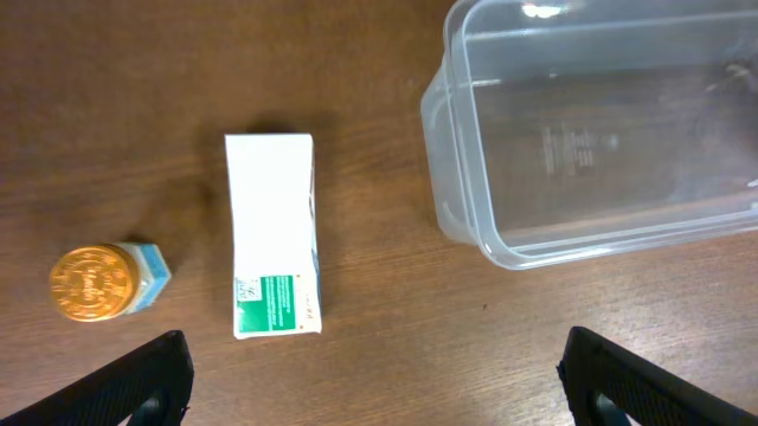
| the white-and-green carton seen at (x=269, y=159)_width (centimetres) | 5 |
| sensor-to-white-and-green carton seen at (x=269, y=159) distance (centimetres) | 23 |
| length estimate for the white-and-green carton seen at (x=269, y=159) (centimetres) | 12 |
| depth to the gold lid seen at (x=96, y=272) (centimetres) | 19 |
